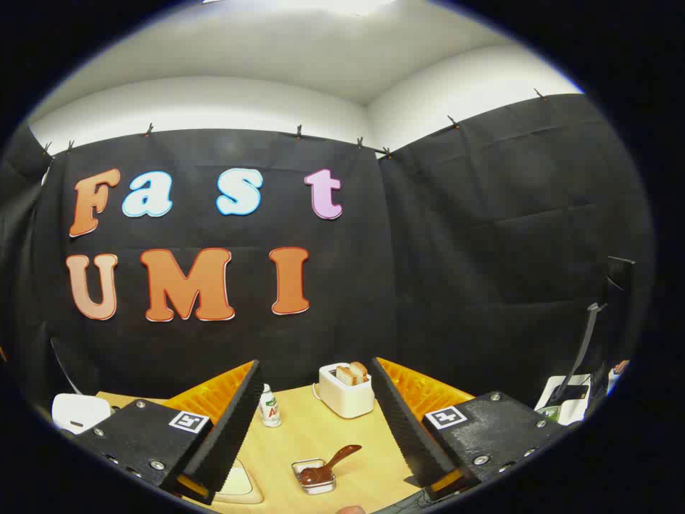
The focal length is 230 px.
What depth does the camera see the bottle seen at (270, 407) at? (in cm) No need to be exact.
That's 51 cm.
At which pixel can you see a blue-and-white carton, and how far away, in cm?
I can't see the blue-and-white carton here.
Estimate depth: the toaster seen at (346, 389). (in cm) No need to be exact.
Close to 57 cm.
How far does the tabletop seen at (297, 428) lie from the point of view of this shot? (in cm) No need to be exact.
That's 51 cm.
